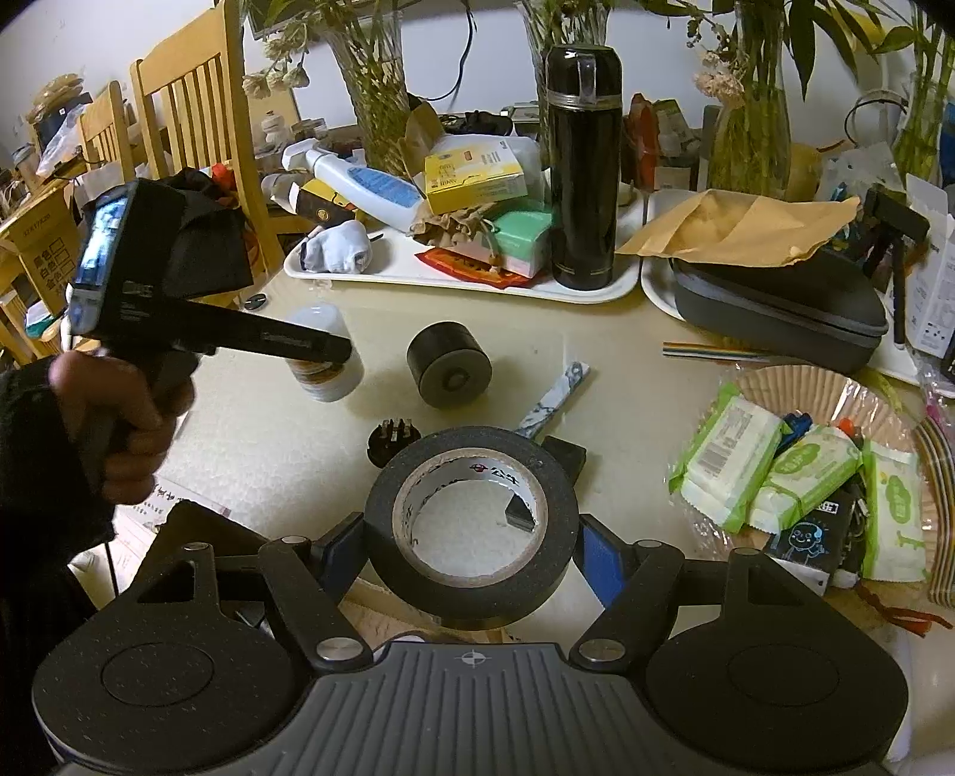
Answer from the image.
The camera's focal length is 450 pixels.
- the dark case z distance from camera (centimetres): 28.1
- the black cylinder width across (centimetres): 5.4
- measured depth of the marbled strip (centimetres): 33.5
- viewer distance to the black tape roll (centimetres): 15.0
